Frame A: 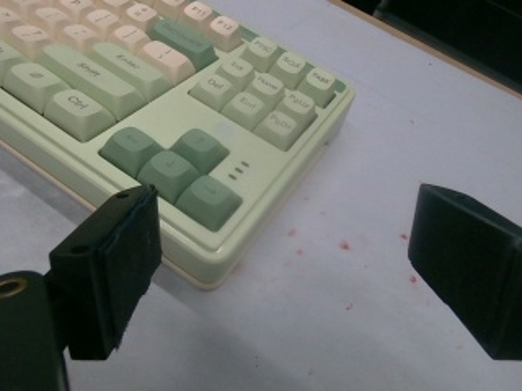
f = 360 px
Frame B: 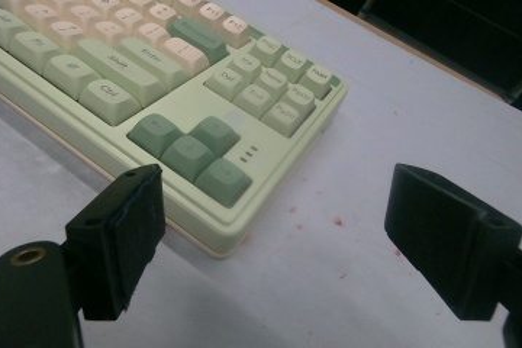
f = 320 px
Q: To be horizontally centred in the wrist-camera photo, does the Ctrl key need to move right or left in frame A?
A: right
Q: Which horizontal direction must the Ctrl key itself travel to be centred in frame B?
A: right
